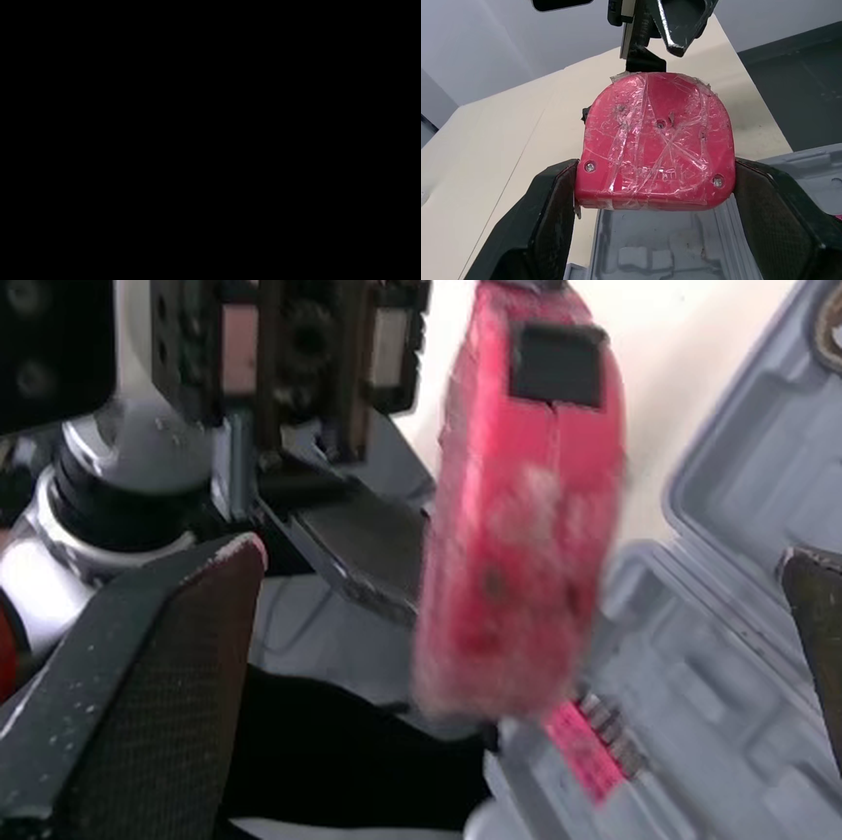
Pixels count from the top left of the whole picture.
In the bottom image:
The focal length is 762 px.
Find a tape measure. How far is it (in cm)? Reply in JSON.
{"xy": [514, 508], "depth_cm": 9.1}
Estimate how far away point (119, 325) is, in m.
0.166
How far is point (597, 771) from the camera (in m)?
0.269
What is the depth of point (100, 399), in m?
0.168
